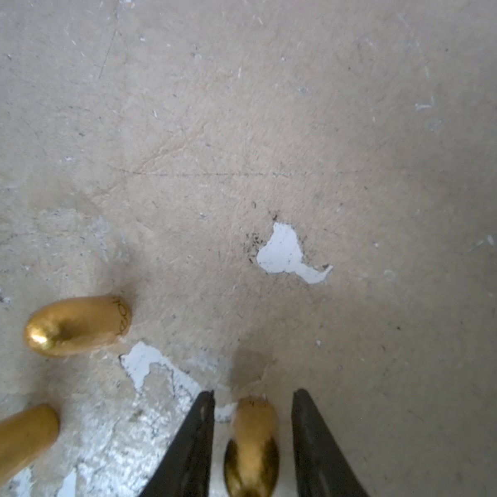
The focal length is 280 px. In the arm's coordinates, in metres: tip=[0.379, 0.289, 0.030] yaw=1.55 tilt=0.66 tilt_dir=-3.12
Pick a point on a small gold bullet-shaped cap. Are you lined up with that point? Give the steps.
Small gold bullet-shaped cap: at (252, 447)
Spot straight below the gripper: (253, 391)
Offset right in the picture ≈ 0.000 m
Offset up in the picture ≈ -0.007 m
Picture right, in the arm's axes = (cos(yaw), sin(yaw)) = (cos(1.55), sin(1.55)) = (0.021, 1.000)
Picture up, in the arm's axes = (-sin(yaw), cos(yaw)) = (-1.000, 0.021)
Move = offset right × picture right + offset up × picture up = 0.000 × (0.021, 1.000) + (-0.007) × (-1.000, 0.021) = (0.007, 0.000) m
Target = tip + move = (0.379, 0.289) + (0.007, 0.000) = (0.386, 0.289) m
Distance to move = √(0.007² + 0.000²) = 0.007 m
Lined up (within 0.02 m)? 0.007 < 0.02, so yes
